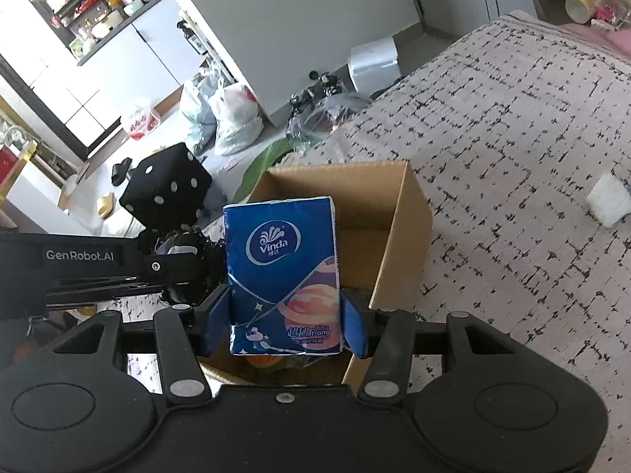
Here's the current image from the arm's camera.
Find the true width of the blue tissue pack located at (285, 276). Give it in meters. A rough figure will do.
0.04 meters
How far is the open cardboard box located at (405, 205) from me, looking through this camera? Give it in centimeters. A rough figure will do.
23 centimeters
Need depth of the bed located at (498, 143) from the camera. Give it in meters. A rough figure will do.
0.31 meters
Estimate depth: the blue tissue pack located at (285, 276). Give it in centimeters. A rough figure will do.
13 centimeters
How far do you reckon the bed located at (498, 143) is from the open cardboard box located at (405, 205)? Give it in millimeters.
188 millimeters
